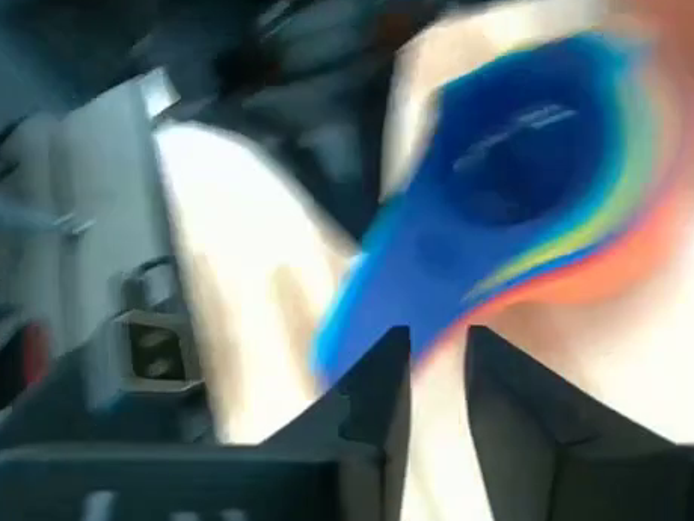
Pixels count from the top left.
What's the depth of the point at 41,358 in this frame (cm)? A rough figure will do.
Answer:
212
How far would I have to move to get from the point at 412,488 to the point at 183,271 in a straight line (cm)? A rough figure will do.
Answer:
21
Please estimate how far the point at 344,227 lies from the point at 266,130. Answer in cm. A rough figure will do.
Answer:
5
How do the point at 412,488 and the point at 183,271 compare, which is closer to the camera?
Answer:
point at 412,488
